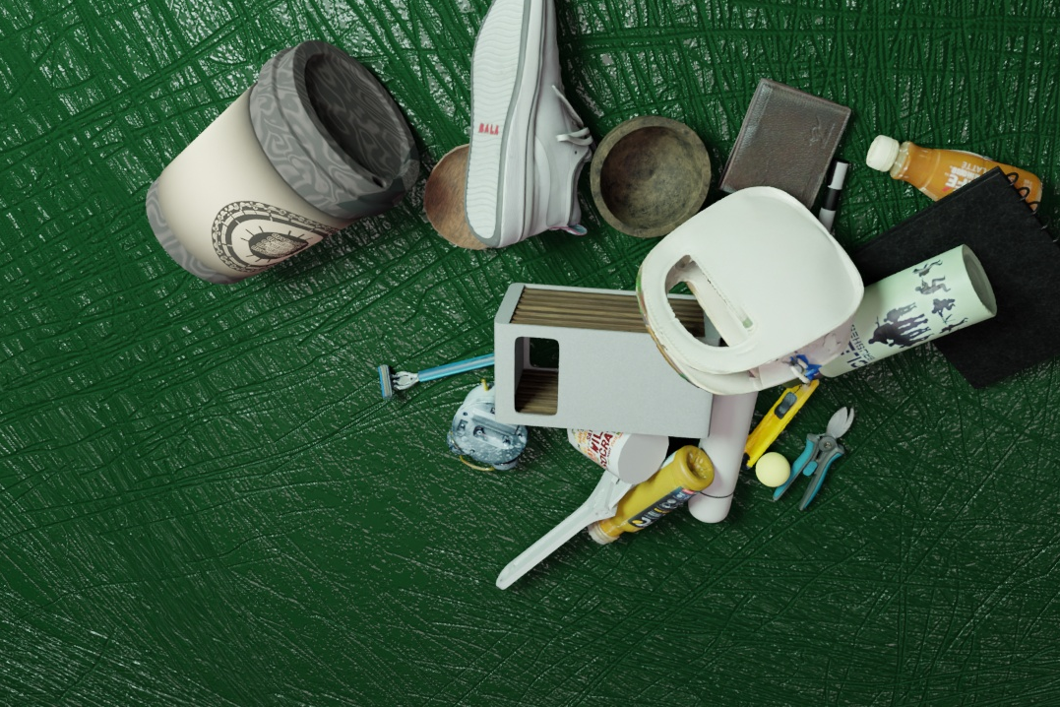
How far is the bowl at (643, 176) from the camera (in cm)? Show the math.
Edges: (589, 176), (712, 176)
Real span parallel to the image plane: about 12.4 cm
Apparent span = 712 - 589 = 123 px
Focal length: about 900 px
Distance from the camera = focal length * real span / apparent span = 900 * 12.4 / 123 = 90.7 cm
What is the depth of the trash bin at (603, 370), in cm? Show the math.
Edges: (493, 380), (713, 397)
Real span parallel to the image plane: about 23.7 cm
Apparent span = sqrt((713 - 493)^2 + (397 - 380)^2) = 221 px
Distance from the camera = focal length * real span / apparent span = 900 * 23.7 / 221 = 96.5 cm
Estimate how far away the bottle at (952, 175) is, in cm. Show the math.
Edges: (865, 159), (1042, 193)
Real span parallel to the image plane: about 17.8 cm
Apparent span = sqrt((1042 - 865)^2 + (193 - 159)^2) = 180 px
Distance from the camera = focal length * real span / apparent span = 900 * 17.8 / 180 = 89.0 cm
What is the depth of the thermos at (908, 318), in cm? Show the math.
Edges: (819, 371), (997, 302)
Real span parallel to the image plane: about 19.6 cm
Apparent span = sqrt((997 - 819)^2 + (371 - 302)^2) = 191 px
Distance from the camera = focal length * real span / apparent span = 900 * 19.6 / 191 = 92.4 cm
